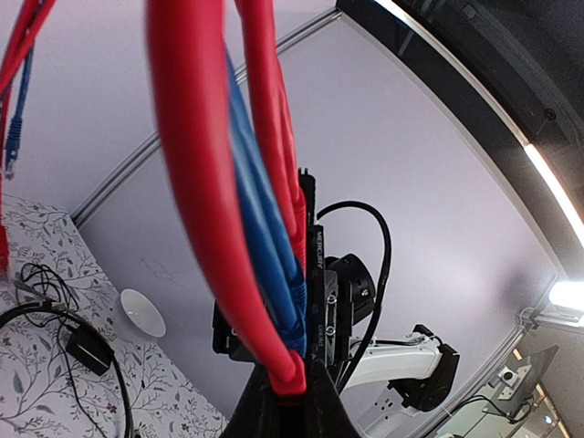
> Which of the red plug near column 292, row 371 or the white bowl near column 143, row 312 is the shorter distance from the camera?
It looks like the red plug is nearer.
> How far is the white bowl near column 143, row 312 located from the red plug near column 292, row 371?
~61.3 cm
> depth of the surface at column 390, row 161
The surface at column 390, row 161 sits about 75.2 cm away.
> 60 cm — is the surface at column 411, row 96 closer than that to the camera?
No
